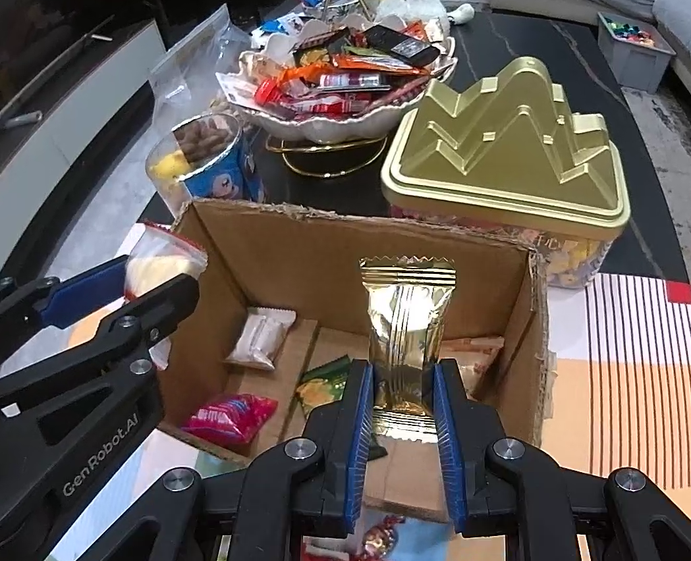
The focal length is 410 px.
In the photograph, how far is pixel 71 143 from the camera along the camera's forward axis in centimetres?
110.1

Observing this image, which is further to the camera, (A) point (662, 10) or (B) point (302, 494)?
(A) point (662, 10)

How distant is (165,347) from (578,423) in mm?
306

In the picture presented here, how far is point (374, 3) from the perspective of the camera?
2.248 feet

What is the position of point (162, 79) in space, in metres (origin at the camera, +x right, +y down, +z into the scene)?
(-0.241, -0.247, 0.432)

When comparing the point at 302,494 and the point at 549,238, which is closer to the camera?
the point at 302,494

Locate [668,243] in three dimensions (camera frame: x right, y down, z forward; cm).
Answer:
(36.5, -3.9, 35.4)

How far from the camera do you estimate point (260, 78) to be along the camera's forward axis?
0.442 metres

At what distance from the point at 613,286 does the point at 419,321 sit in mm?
328

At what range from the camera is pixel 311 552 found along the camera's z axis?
258 mm

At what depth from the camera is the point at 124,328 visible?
0.124 meters

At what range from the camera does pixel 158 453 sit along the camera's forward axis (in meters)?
0.328

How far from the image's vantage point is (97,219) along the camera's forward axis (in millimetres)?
1218

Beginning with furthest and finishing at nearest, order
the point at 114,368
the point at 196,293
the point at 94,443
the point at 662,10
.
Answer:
the point at 662,10 > the point at 196,293 > the point at 114,368 > the point at 94,443

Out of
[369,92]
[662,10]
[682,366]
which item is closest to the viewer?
[682,366]

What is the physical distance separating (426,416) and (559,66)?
723mm

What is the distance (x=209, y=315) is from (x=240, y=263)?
4.9 centimetres

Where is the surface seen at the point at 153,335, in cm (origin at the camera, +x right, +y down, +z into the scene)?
(-7.2, 2.1, 13.9)

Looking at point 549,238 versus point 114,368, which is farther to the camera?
point 549,238

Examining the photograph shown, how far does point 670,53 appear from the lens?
95.0 cm

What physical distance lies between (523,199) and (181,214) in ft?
0.825

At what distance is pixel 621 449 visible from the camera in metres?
0.258

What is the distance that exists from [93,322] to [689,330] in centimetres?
65.9
